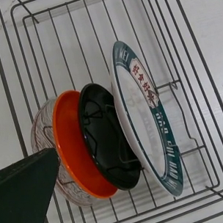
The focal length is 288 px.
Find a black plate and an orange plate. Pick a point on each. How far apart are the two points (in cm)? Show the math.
Black plate: pixel (107, 137), depth: about 36.5 cm
Orange plate: pixel (70, 152), depth: about 32.5 cm
Offset in the image plane: about 3.8 cm
Depth offset = 36.5 - 32.5 = 4.0 cm
Straight-line distance = sqrt(offset in the image plane^2 + depth offset^2) = sqrt(3.8^2 + 4.0^2) = 5.5 cm
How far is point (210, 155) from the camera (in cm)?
45.4
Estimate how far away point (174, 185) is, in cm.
36.2
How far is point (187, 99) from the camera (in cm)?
47.0
